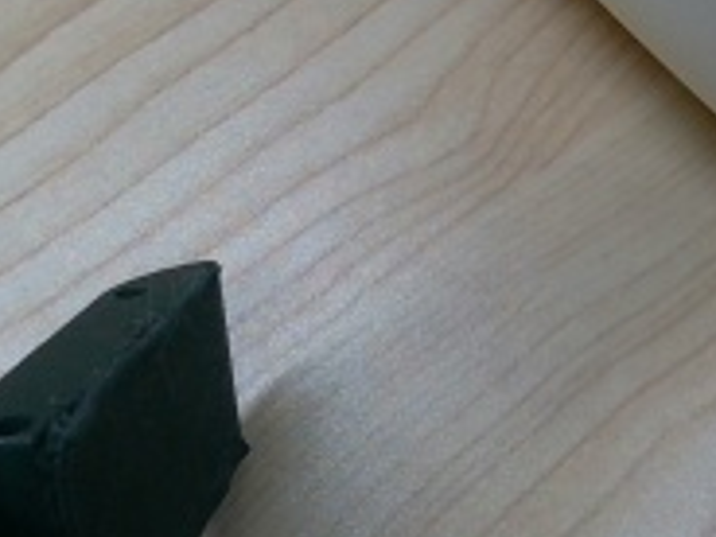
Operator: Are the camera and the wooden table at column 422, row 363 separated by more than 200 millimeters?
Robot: No
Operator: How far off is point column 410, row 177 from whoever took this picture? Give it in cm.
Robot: Roughly 13.7 centimeters.
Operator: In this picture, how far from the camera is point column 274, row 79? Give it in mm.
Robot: I'd say 146 millimeters.
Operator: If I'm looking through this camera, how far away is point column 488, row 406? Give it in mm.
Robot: Estimated at 119 millimeters.
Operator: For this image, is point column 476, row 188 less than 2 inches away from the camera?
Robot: No
